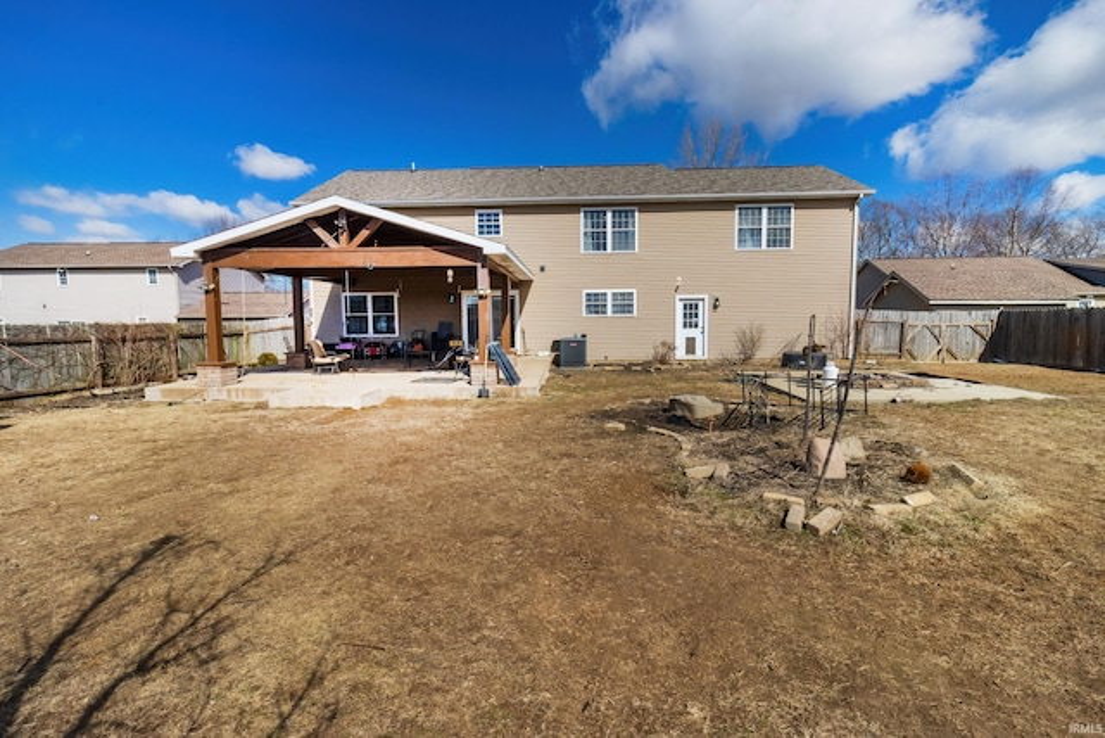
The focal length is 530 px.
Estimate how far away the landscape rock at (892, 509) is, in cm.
407.8
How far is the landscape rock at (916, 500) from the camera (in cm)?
419.1
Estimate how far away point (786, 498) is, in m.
4.258
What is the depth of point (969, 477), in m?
4.658
